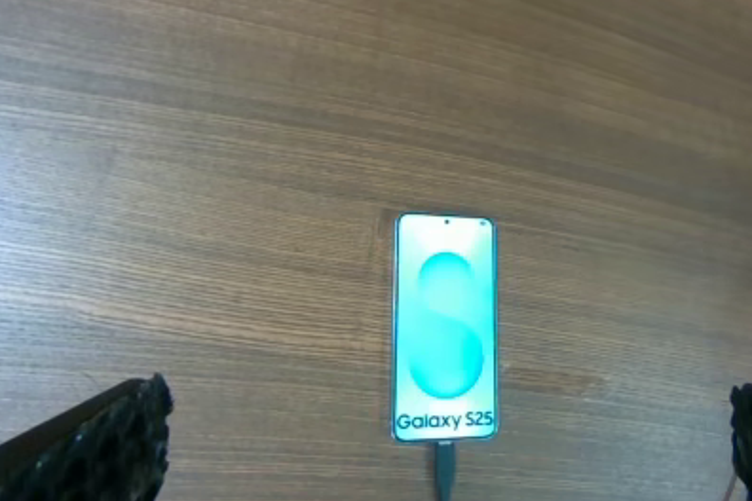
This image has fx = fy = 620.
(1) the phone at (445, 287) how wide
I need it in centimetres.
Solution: That'd be about 6.9 cm.
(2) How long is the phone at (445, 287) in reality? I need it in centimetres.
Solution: Estimated 14.4 cm.
